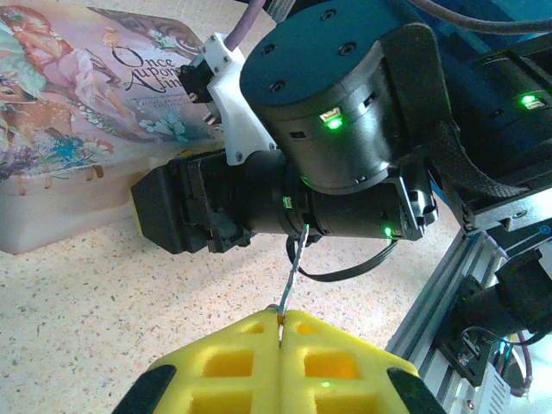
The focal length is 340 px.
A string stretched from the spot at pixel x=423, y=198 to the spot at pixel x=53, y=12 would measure 318 millimetres.
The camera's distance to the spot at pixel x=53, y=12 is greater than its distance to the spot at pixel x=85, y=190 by 54 millimetres.
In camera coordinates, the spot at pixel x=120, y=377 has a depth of 222 millimetres.
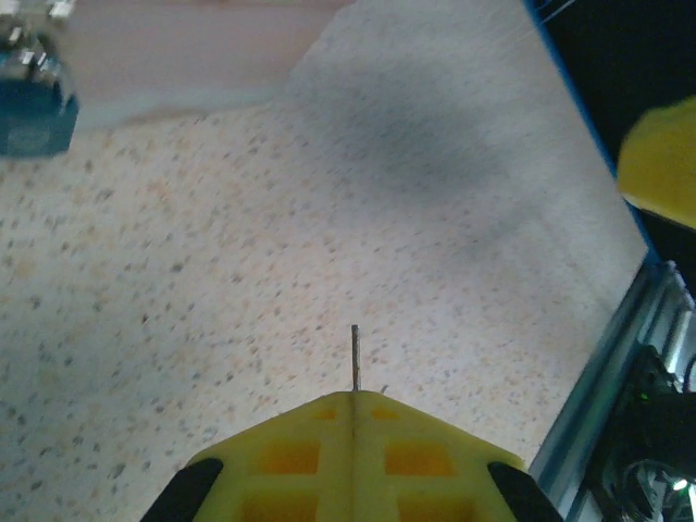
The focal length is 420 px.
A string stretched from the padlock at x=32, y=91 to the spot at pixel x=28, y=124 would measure 11 millimetres.
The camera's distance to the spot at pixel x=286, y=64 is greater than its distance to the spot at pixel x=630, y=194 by 59 millimetres.
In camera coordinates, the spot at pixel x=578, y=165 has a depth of 463 millimetres.
